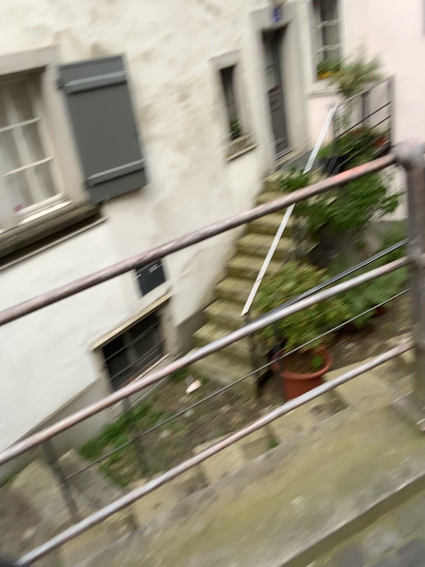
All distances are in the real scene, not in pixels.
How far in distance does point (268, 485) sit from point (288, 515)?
134 mm

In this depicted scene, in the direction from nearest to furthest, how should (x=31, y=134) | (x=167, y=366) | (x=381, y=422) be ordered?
1. (x=167, y=366)
2. (x=381, y=422)
3. (x=31, y=134)

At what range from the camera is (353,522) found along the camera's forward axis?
1.64m

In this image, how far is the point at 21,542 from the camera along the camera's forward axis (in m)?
3.92

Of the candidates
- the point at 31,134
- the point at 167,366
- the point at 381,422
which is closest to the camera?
the point at 167,366

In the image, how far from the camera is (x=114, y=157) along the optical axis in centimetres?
494

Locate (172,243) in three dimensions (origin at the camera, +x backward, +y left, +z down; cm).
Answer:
(-139, 10, -11)

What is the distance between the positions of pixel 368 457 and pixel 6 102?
397cm

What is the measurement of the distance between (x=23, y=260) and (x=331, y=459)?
340 cm

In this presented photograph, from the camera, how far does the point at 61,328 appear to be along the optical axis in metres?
4.84

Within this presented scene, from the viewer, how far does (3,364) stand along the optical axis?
14.4 feet

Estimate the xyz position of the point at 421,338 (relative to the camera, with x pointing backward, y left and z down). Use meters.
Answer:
(-1.73, -0.67, 0.18)

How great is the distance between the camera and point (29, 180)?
15.4ft

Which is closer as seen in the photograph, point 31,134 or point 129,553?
point 129,553

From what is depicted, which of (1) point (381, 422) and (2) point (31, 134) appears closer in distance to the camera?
(1) point (381, 422)

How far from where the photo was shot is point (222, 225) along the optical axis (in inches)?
54.7

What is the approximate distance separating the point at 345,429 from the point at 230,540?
0.56 metres

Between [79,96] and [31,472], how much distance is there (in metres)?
3.21

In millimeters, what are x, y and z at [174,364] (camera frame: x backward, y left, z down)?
(-1421, 100, 213)

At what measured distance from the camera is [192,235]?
1442mm

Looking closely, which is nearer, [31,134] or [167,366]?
[167,366]

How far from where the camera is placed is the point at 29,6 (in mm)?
4112

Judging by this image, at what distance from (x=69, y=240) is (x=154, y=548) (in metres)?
3.50
